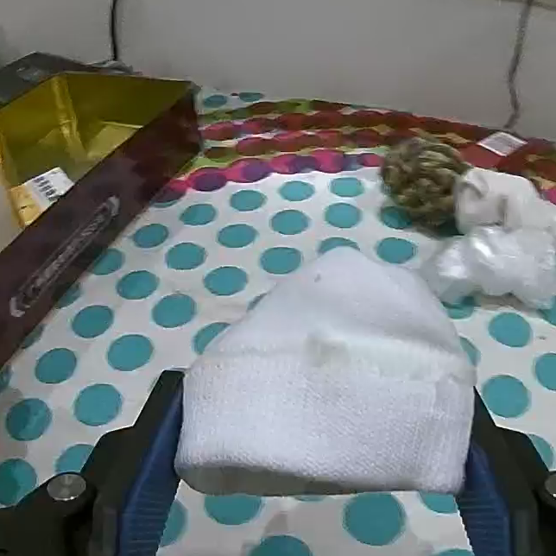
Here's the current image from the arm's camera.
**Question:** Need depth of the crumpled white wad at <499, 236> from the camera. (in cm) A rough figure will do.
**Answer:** 27 centimetres

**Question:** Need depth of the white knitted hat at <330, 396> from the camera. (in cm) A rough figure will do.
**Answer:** 8 centimetres

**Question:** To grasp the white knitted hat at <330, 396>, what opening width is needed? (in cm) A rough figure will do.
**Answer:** 5 centimetres

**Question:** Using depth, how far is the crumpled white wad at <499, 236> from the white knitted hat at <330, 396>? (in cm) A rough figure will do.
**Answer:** 22 centimetres

